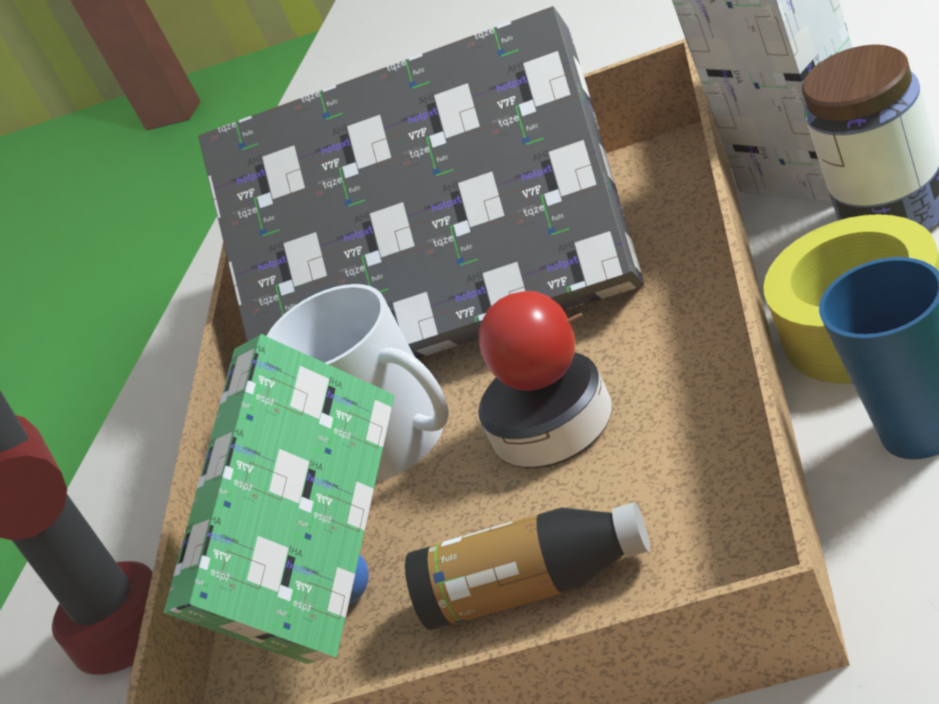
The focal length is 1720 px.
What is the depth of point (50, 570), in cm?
109.8
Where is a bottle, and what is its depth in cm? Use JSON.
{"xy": [519, 562], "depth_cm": 100.1}
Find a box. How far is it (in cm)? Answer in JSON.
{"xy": [428, 188], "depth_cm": 123.9}
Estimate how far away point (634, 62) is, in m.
1.35
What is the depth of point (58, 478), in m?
1.06
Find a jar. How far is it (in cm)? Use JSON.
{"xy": [873, 134], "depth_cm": 111.1}
